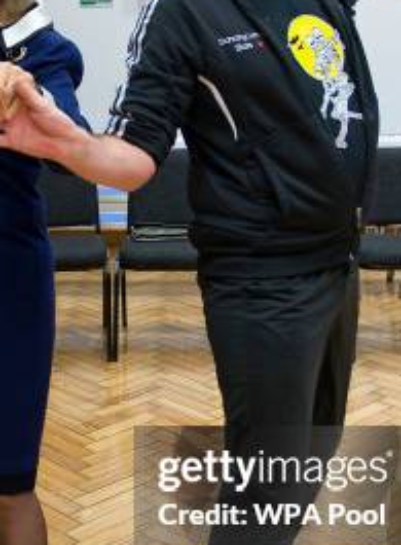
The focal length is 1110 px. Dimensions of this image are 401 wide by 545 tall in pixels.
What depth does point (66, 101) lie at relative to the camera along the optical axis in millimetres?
2111

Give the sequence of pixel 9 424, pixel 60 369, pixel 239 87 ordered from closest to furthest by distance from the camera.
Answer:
pixel 239 87
pixel 9 424
pixel 60 369

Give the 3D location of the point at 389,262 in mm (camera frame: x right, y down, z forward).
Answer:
(872, -47, 5118)

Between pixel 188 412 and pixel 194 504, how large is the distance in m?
0.89

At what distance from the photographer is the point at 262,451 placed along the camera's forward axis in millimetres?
2039

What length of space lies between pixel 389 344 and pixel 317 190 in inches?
137

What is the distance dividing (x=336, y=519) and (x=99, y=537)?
72 centimetres

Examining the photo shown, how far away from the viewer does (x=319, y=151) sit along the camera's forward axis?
6.59 ft

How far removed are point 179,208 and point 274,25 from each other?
3.42m

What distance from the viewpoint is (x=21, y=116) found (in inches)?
68.8

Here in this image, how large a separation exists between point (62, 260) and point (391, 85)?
130 inches

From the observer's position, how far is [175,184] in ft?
17.9

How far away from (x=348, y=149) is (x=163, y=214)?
339 centimetres

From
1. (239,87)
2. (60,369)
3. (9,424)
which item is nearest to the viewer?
(239,87)

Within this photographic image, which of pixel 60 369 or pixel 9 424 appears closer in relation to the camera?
pixel 9 424

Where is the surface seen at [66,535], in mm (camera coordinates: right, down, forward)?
(-407, 802, 3364)

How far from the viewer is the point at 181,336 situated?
220 inches

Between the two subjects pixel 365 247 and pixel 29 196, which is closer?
pixel 29 196

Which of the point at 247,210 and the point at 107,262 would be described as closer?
the point at 247,210

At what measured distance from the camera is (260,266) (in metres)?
2.01

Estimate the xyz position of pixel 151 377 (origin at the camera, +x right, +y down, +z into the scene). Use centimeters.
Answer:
(-22, 47, 491)

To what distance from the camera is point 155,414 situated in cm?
443

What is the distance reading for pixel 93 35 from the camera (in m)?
7.31
